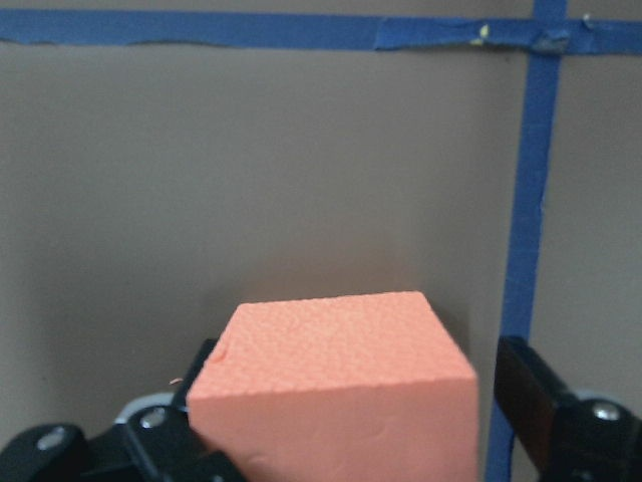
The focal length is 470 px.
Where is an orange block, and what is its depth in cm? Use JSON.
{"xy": [346, 389], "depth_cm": 9.4}
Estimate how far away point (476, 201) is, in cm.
14.6
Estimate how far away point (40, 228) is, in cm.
14.8
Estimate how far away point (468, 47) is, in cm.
13.8
